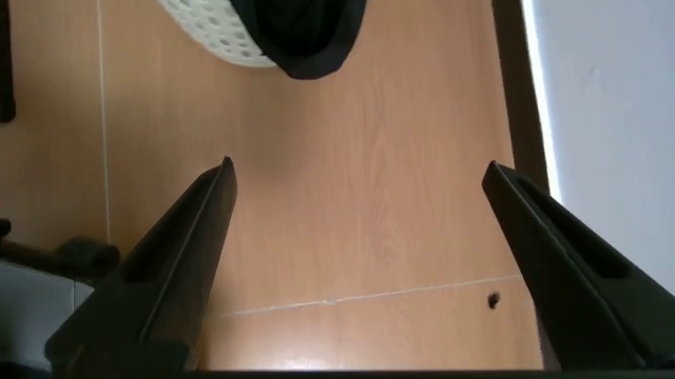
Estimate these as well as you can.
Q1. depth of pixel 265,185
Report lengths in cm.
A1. Roughly 66.5 cm.

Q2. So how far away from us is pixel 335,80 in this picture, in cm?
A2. Roughly 69.9 cm.

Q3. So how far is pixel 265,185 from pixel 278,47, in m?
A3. Roughly 0.282 m.

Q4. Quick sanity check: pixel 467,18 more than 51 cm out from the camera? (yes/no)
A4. Yes.

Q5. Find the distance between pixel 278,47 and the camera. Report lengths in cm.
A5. Roughly 46.0 cm.

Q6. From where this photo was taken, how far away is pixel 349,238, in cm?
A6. Roughly 67.3 cm.

